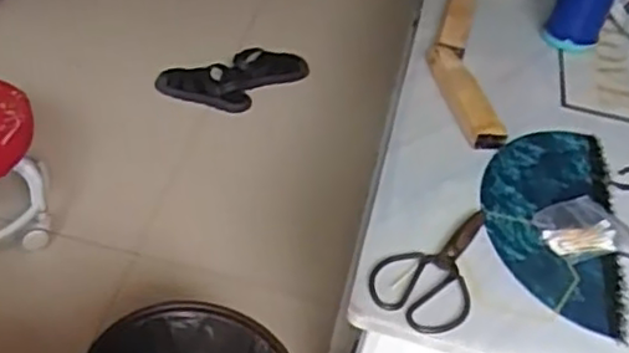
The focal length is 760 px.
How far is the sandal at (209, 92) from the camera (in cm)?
170.0
